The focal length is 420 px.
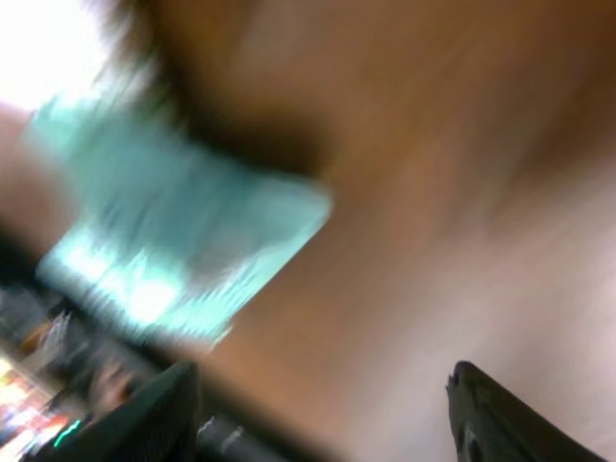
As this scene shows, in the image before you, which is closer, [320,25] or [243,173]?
[320,25]

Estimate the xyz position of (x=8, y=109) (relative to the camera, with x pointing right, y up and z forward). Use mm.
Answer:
(-128, 52, 181)

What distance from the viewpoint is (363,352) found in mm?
154

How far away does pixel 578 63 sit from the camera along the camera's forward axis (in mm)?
68

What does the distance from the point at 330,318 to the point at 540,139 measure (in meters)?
0.098

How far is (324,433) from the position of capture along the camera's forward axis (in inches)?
8.80

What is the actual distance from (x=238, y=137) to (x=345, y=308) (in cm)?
6.8

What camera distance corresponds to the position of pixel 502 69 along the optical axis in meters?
0.074

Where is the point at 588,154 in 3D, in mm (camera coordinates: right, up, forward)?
(52, 14, 75)

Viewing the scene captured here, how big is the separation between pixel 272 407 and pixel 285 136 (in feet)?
0.594

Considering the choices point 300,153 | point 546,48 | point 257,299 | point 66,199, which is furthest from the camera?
point 66,199

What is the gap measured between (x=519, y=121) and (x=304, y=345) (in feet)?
0.417

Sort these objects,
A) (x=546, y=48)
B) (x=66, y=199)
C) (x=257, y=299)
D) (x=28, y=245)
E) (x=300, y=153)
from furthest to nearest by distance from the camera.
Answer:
(x=28, y=245) > (x=66, y=199) > (x=257, y=299) > (x=300, y=153) > (x=546, y=48)

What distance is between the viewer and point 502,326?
0.111 metres

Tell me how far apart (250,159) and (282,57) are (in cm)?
3.5

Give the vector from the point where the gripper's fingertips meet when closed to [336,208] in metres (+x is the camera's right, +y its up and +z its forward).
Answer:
(0.005, 0.041, 0.023)

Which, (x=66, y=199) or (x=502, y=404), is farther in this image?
(x=66, y=199)

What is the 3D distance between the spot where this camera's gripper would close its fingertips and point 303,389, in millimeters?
116

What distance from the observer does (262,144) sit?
117 millimetres

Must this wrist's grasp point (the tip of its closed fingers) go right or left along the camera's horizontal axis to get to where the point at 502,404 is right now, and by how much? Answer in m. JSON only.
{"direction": "right", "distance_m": 0.030}

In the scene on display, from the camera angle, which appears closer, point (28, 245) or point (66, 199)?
point (66, 199)

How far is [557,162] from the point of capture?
0.079 meters

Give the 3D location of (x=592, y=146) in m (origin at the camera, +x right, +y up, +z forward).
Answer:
(0.052, 0.015, 0.074)

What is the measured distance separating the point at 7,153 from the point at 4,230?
4.40 inches

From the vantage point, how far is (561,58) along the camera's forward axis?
0.069 meters

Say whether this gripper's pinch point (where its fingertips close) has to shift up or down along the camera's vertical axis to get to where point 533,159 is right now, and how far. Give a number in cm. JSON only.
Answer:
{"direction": "up", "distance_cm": 4.9}

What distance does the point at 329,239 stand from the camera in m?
0.127
